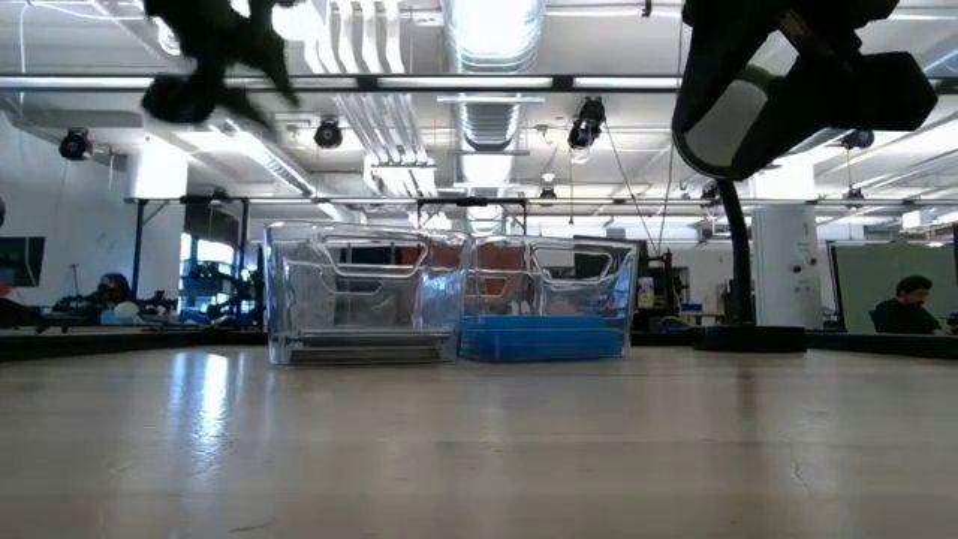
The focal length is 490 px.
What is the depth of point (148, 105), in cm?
45.4
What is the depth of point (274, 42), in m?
0.449
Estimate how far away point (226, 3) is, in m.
0.468
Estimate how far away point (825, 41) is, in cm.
26.3
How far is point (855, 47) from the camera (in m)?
0.255
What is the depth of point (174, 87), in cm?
46.0
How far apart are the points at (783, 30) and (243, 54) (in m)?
0.413
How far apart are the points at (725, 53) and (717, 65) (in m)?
0.006
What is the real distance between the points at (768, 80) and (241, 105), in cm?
44.3
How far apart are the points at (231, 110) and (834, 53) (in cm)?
46.6
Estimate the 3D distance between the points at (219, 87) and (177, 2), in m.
0.073
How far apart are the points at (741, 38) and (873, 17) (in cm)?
7.9
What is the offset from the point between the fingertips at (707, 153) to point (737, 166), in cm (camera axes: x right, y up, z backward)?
2.0, -0.6, -0.8
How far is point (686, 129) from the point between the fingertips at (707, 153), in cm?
2.5
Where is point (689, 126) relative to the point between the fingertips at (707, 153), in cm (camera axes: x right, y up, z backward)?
-1.7, 1.0, 1.6
